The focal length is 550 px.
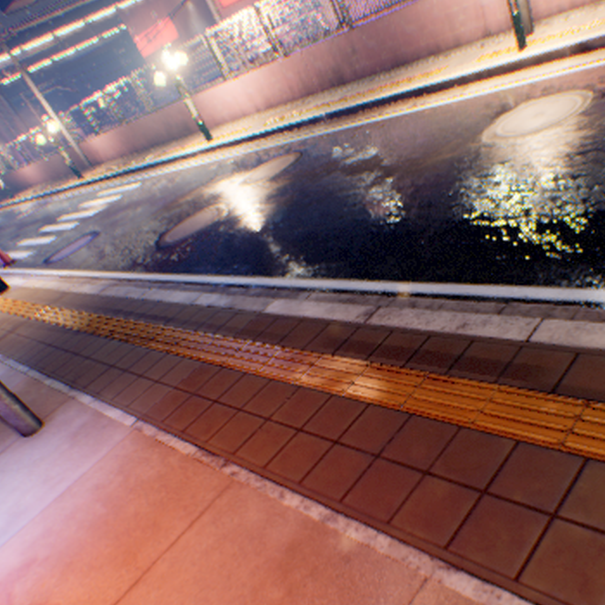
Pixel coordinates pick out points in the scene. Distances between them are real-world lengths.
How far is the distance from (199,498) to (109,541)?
623mm

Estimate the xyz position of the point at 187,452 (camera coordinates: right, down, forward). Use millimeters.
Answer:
(-777, 1043, 3830)

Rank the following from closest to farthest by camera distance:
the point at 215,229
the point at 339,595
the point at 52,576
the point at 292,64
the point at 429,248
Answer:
1. the point at 339,595
2. the point at 52,576
3. the point at 429,248
4. the point at 215,229
5. the point at 292,64

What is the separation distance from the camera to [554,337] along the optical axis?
300cm

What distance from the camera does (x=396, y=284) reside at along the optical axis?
4.96 m

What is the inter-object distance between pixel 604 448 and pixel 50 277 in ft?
39.6

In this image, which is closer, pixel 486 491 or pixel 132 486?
pixel 486 491

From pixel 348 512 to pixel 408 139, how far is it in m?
7.26

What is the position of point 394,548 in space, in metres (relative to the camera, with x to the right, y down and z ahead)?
(0.41, 1.10, 2.30)

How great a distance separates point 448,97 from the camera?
32.3 feet

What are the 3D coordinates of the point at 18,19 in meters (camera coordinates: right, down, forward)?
(-16.09, -15.89, 38.35)

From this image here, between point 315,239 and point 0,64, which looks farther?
point 0,64

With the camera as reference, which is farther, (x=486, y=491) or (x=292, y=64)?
(x=292, y=64)

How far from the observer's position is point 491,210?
5341mm

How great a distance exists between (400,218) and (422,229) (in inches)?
22.5

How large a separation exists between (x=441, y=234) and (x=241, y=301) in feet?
6.85

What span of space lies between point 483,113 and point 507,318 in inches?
225

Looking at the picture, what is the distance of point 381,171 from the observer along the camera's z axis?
26.4 feet

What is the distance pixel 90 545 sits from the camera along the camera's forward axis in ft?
11.3

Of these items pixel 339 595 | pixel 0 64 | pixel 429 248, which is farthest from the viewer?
pixel 0 64

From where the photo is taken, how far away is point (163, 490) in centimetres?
358

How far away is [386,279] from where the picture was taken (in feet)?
16.9

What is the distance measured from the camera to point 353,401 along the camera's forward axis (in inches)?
134
